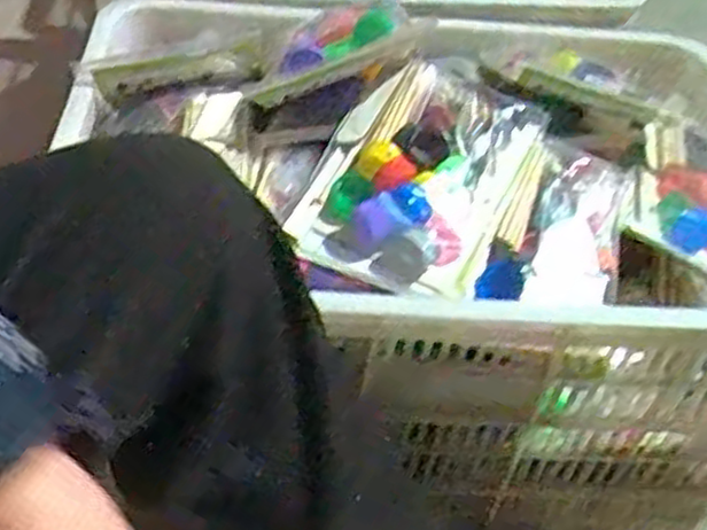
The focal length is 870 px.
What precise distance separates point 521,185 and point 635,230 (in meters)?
0.092

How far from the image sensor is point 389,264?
604mm

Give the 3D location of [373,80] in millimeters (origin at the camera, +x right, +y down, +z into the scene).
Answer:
(16, -148, 696)

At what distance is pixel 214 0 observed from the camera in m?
0.829

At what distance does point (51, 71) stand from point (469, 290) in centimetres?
95.9

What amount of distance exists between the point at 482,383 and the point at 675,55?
40.9 cm

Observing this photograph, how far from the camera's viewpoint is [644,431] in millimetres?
666

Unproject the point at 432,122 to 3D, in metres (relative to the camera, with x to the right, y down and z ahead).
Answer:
(0.059, -0.107, 0.654)

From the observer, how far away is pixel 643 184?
71.9cm

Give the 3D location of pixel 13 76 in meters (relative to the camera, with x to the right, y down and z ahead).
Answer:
(-0.493, -0.273, 1.239)

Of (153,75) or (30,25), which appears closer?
(153,75)

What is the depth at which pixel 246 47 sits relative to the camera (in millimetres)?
722

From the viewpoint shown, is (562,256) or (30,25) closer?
(562,256)

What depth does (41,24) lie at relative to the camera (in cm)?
136.1

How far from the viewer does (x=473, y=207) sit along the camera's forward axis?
65.6 centimetres

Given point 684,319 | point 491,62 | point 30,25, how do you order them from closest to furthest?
point 684,319 → point 491,62 → point 30,25

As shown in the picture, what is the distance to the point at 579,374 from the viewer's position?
0.620 meters

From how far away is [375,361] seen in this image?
0.601 meters

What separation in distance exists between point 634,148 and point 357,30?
0.253 m

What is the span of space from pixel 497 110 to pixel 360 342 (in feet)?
0.712

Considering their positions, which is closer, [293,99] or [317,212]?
[317,212]

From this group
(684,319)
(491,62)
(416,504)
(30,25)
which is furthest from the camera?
(30,25)

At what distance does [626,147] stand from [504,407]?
0.846 ft
